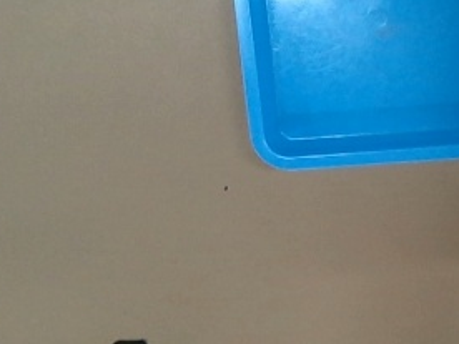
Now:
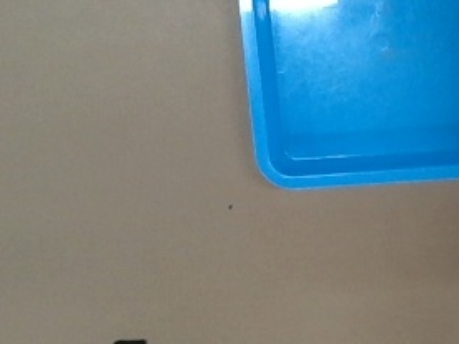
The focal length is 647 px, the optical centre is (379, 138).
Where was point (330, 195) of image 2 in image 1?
[327, 176]
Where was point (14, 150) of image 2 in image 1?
[4, 131]
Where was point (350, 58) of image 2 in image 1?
[347, 35]
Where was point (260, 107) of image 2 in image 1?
[254, 86]
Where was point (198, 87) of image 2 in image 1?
[191, 65]
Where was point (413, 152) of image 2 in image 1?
[412, 131]
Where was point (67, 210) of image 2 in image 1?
[59, 192]
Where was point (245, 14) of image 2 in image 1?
out of view
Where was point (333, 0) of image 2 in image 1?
out of view
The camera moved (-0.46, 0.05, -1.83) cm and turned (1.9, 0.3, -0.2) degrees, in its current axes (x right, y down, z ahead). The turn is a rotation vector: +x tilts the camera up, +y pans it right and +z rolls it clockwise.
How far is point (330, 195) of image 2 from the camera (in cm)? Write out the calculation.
In image 1: (327, 176)
Lens distortion: small
Without the rotation = (327, 176) rotated by (-1.9, -0.3, 0.2) degrees = (323, 197)
Shift in x = 323 − 330 = -7 px, too small to triangulate
Depth ≈ 67.2 cm
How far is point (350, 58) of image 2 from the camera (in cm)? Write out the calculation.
In image 1: (347, 35)
Lens distortion: small
Without the rotation = (347, 35) rotated by (-1.9, -0.3, 0.2) degrees = (344, 57)
Shift in x = 344 − 350 = -6 px, too small to triangulate
Depth ≈ 64.9 cm
